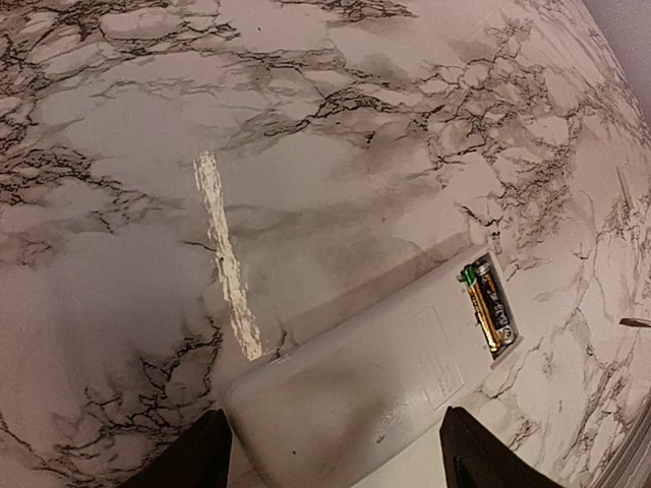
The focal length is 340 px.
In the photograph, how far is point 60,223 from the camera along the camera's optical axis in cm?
9.6

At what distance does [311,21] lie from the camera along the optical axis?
15.2 centimetres

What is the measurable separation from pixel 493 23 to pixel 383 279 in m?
0.250

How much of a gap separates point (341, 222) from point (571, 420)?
0.210 metres

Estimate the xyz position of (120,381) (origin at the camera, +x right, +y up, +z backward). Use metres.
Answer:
(-0.072, -0.044, -0.096)

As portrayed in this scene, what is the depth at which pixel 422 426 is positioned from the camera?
0.115 metres

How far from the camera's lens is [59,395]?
86 millimetres

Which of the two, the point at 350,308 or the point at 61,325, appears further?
the point at 350,308

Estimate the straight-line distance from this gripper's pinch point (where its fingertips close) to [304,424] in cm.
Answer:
1.2

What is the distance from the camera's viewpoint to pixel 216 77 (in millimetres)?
128

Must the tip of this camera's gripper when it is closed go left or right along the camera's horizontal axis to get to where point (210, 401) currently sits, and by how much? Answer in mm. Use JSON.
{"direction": "left", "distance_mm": 43}

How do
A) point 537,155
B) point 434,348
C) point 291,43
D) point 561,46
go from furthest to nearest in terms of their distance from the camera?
point 561,46 → point 537,155 → point 291,43 → point 434,348

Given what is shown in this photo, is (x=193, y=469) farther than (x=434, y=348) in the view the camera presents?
No

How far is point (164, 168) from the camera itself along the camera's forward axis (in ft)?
0.375

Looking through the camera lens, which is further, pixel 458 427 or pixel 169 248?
pixel 169 248

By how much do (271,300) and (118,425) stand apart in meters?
0.073

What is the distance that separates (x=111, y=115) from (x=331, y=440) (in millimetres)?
144

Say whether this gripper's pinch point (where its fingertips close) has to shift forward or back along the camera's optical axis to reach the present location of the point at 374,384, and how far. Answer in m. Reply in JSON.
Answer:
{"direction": "forward", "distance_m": 0.018}

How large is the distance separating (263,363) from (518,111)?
0.744 feet

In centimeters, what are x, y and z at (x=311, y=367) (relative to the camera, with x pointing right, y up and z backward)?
(-0.6, -3.7, -10.4)

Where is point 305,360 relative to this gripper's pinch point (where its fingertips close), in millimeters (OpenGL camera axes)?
(-9, 18, -13)

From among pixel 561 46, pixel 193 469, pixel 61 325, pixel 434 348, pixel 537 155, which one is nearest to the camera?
pixel 193 469

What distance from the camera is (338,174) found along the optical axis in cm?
14.1

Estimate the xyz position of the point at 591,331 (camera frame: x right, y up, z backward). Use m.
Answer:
(0.191, -0.060, -0.199)

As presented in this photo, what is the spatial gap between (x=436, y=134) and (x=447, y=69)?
0.055 meters

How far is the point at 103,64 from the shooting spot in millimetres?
109

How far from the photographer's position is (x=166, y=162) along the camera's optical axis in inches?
4.53
